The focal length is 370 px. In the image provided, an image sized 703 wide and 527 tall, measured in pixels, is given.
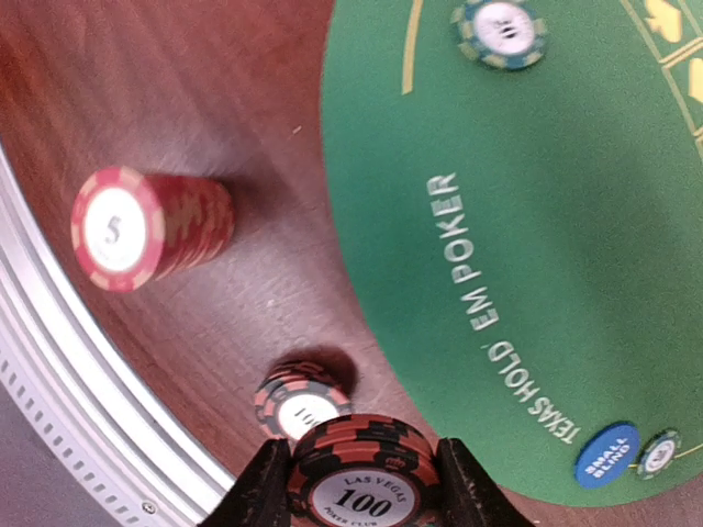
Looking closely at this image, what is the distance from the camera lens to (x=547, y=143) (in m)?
0.147

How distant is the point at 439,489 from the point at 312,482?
1.22 inches

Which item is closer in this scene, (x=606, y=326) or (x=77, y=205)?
(x=77, y=205)

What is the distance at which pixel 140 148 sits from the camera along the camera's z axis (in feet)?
0.507

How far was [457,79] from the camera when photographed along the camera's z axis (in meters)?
0.145

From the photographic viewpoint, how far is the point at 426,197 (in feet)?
0.503

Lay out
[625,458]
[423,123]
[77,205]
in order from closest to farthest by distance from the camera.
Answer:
[77,205] → [423,123] → [625,458]

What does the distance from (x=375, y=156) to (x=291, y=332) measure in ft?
0.282

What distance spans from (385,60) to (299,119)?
4.5cm

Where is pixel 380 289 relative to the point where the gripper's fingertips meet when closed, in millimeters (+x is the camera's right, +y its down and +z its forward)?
(9, -42, 68)

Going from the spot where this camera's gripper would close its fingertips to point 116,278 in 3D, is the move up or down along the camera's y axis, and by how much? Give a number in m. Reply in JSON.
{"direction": "up", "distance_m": 0.049}

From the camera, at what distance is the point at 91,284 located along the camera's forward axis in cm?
16.6

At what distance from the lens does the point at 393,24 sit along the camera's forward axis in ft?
0.464

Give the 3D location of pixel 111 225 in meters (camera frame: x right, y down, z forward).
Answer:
(-0.077, -0.011, 0.099)

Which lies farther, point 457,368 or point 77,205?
point 457,368

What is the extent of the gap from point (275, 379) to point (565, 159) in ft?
0.536

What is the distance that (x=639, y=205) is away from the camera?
0.150 metres

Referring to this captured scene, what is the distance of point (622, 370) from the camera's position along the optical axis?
0.537 feet

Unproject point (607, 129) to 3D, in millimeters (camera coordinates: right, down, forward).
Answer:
(122, -64, 145)

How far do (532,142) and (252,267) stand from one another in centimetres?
13.7

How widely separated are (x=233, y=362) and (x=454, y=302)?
0.108m

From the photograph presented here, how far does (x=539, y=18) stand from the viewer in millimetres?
132

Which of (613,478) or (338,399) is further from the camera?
(613,478)

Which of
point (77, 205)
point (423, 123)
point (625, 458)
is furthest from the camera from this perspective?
point (625, 458)

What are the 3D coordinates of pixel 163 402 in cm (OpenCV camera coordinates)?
(-10.6, 7.7, 17.5)

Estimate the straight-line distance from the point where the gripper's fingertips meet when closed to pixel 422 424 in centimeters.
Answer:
9.0

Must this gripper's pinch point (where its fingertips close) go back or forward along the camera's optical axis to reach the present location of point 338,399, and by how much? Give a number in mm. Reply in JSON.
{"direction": "forward", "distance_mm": 59}
